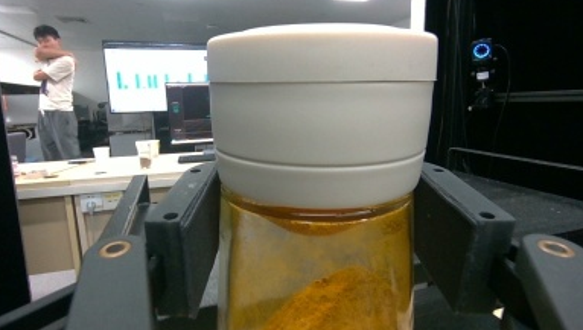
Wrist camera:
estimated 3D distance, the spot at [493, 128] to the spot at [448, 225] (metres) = 1.32
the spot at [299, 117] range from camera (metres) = 0.07
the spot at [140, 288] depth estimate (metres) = 0.06
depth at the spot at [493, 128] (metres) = 1.20
